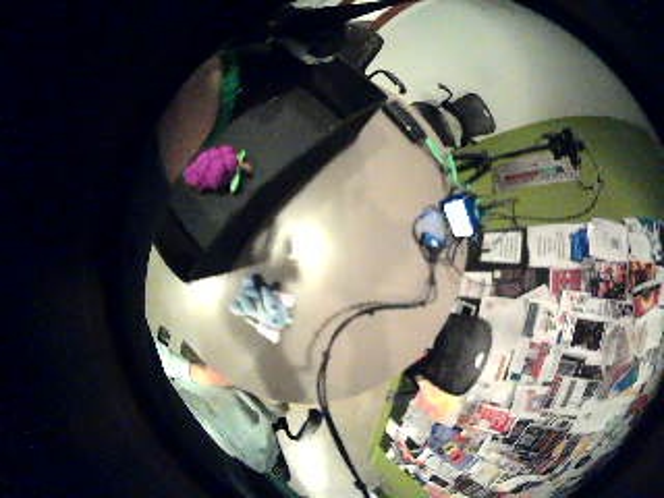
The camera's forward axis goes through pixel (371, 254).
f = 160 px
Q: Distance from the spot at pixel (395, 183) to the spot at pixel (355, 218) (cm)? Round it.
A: 15 cm
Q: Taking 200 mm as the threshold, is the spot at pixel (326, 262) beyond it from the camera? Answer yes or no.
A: Yes
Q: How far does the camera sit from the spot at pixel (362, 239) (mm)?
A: 327 mm
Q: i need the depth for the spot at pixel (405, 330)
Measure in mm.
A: 407 mm
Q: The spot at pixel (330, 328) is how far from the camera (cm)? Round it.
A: 29 cm
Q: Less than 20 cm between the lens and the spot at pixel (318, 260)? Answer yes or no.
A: No
